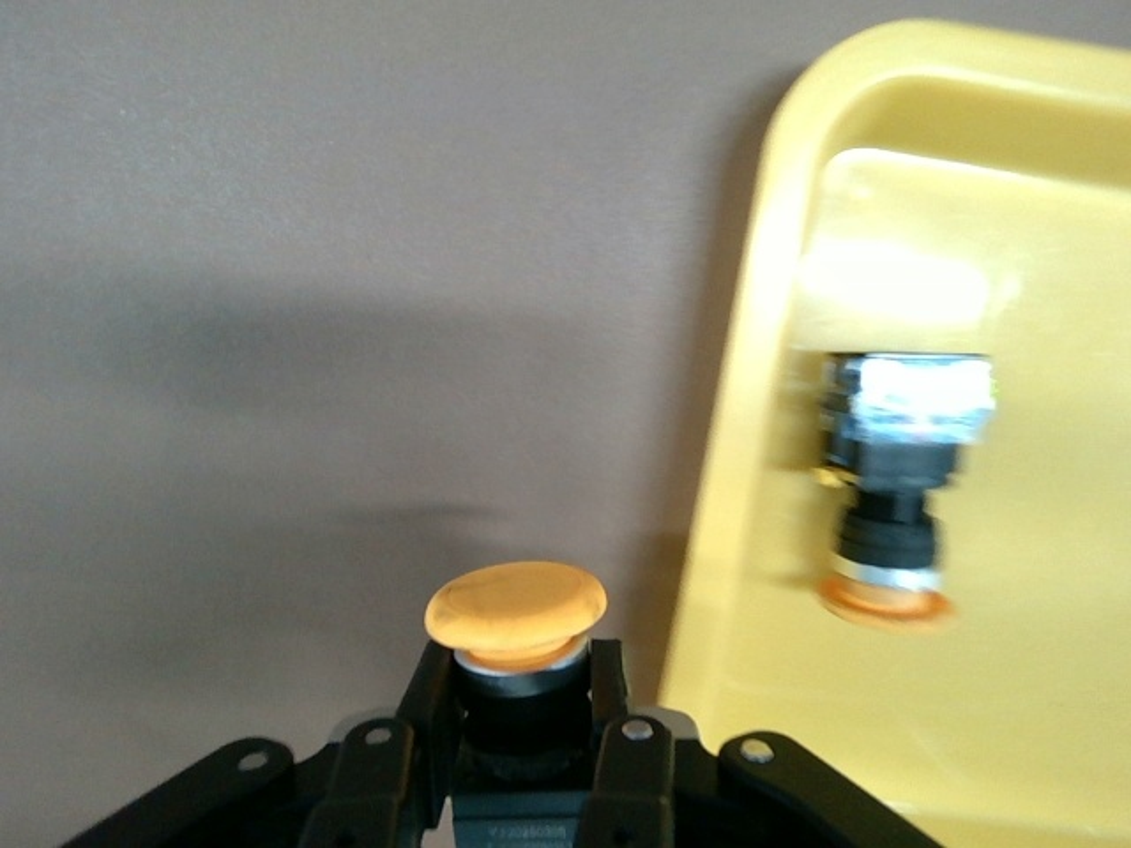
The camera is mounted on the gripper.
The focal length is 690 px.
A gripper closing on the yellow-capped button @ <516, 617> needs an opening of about 3.5 cm.
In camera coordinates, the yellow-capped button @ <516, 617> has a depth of 13.6 cm.
